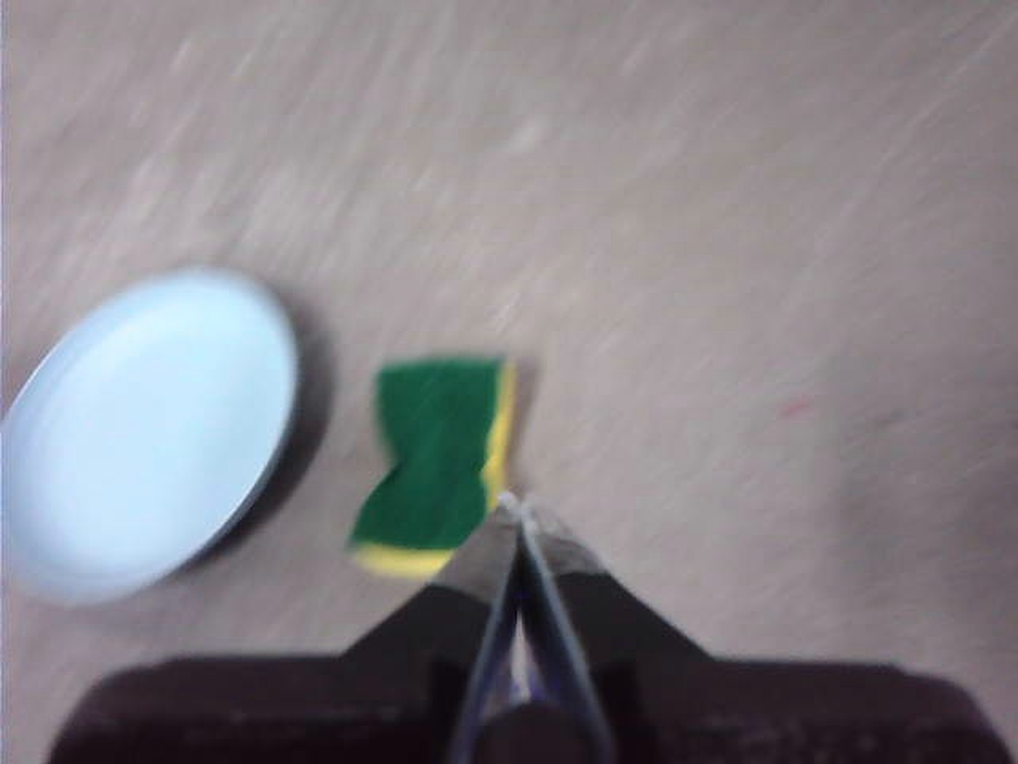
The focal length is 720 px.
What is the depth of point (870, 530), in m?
0.293
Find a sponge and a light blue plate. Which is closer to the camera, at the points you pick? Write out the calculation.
Sponge: at (442, 406), depth ≈ 34.0 cm
Light blue plate: at (147, 428), depth ≈ 42.5 cm
Comparison: 34.0 < 42.5
Closer: sponge
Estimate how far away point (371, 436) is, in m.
0.384
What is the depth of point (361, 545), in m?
0.319
